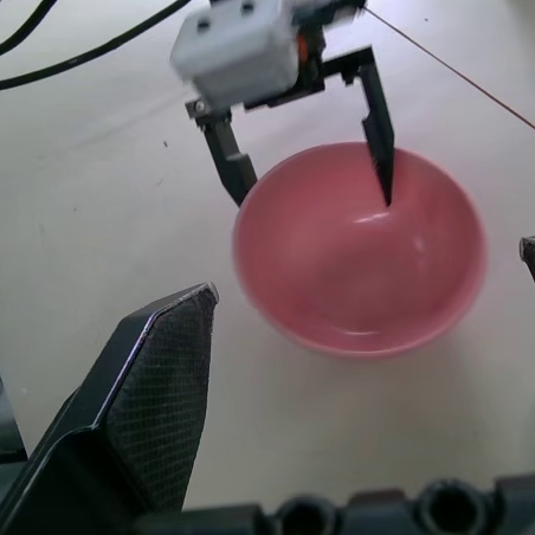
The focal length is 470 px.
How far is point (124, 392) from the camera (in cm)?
6.5
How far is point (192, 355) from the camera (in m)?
0.087
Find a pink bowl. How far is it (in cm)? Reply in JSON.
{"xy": [359, 277], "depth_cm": 27.3}
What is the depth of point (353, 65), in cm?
22.6
